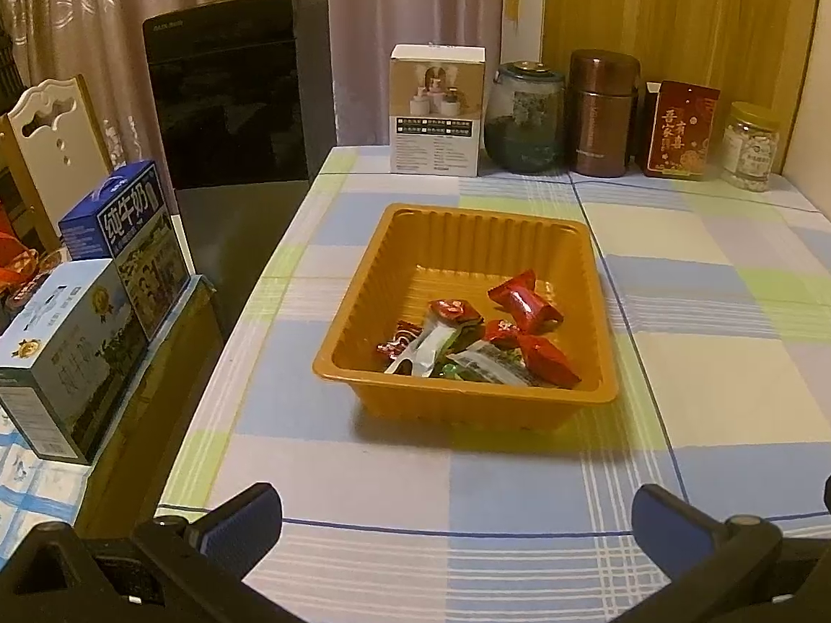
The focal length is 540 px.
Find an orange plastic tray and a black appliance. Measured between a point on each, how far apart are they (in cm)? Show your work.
Orange plastic tray: at (356, 305), depth ≈ 42.8 cm
Black appliance: at (240, 96), depth ≈ 86.3 cm
Offset in the image plane ≈ 54.9 cm
Depth offset = 86.3 - 42.8 = 43.5 cm
Distance = √(offset in the image plane² + depth offset²) = √(54.9² + 43.5²) = 70.0 cm
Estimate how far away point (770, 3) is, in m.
0.667
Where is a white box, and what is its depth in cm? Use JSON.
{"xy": [436, 110], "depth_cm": 71.6}
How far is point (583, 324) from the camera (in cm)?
44.4
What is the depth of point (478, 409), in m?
0.389
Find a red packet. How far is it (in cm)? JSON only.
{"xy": [682, 128], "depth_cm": 75.5}
